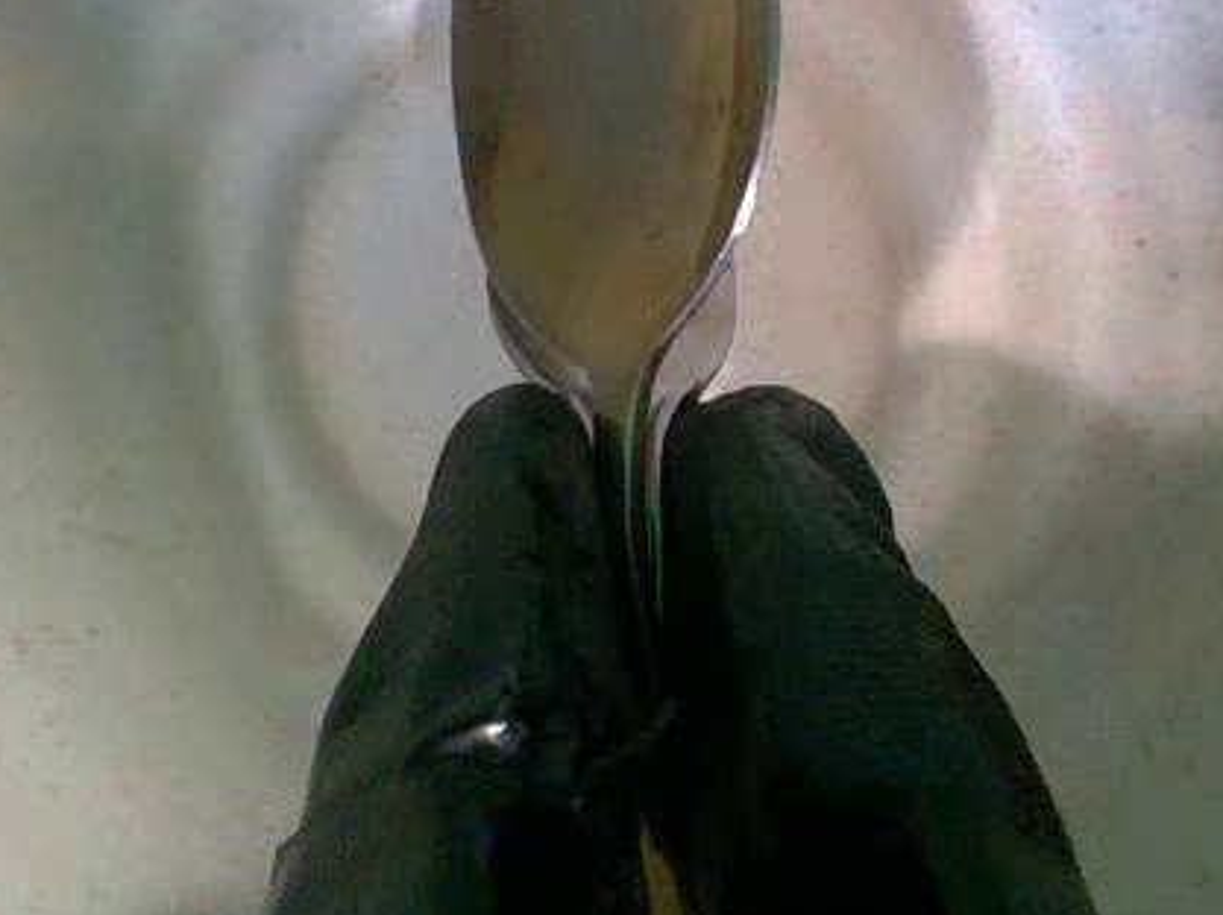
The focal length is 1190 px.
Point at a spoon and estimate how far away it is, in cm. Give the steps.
Location: (617, 30)
Edge pixels: (467, 192), (752, 192)
Apparent span = 752 − 467 = 285 px
Real span ≈ 2.5 cm
Distance = focal length × real span ÷ apparent span = 1190 × 2.5 ÷ 285 = 10.4 cm
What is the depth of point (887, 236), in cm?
13.6
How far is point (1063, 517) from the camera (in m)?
0.126
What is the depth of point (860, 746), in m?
0.062
